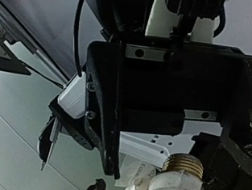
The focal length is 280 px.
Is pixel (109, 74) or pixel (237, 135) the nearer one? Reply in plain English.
Pixel (109, 74) is closer.
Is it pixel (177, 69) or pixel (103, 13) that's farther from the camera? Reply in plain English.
Pixel (103, 13), I'd say.
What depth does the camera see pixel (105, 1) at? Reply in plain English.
Maybe 23.6 centimeters.
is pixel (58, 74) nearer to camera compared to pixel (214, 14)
no
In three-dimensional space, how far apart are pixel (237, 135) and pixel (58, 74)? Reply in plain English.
Best guess: 55.5 centimeters.
